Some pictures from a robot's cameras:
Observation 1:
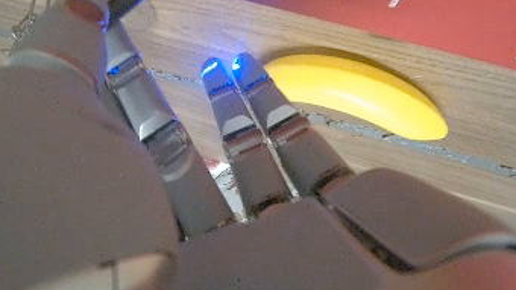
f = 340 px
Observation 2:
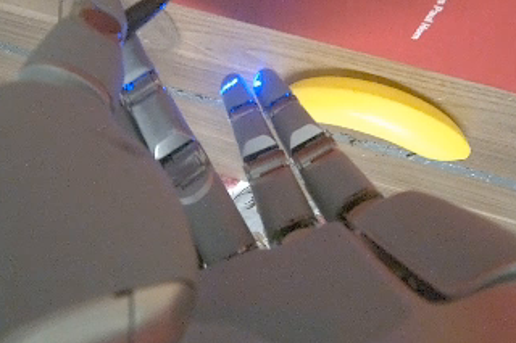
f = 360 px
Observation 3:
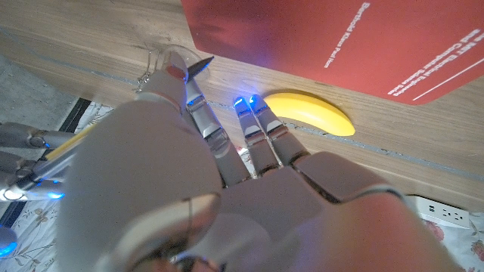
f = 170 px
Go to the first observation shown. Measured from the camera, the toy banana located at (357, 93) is 24.8 cm away.
